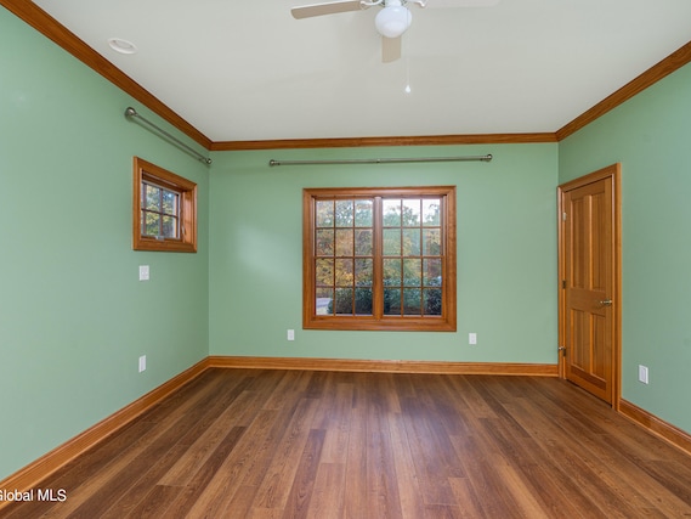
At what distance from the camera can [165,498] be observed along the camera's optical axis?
1708mm

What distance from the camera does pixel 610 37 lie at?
6.90 feet

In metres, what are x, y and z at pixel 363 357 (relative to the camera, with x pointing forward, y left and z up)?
(3.77, -0.20, -1.11)

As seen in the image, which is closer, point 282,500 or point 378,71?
point 282,500

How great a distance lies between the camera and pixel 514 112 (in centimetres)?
314

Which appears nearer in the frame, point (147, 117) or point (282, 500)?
point (282, 500)

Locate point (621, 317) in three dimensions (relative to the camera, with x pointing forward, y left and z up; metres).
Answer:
(2.80, -2.24, -0.48)

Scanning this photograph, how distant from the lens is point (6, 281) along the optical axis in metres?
1.64

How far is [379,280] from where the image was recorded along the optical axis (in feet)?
12.6

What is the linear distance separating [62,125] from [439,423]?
10.7 ft

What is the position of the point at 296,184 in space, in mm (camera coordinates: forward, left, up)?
(3838, 571, 873)

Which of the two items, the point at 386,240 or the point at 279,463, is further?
the point at 386,240

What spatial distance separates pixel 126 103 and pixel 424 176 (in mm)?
2886

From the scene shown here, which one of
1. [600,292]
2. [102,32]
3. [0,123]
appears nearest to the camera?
[0,123]

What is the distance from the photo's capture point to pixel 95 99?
7.28 feet

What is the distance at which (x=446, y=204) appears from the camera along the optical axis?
3.79m

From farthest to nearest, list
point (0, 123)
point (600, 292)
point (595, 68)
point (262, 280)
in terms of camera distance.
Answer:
point (262, 280)
point (600, 292)
point (595, 68)
point (0, 123)

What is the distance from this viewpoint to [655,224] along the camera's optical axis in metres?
2.51

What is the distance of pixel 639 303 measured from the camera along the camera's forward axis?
104 inches

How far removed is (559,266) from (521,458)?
87.2 inches

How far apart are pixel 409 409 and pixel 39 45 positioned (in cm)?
351

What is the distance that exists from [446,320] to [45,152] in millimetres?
3695

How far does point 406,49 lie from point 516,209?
2294 mm
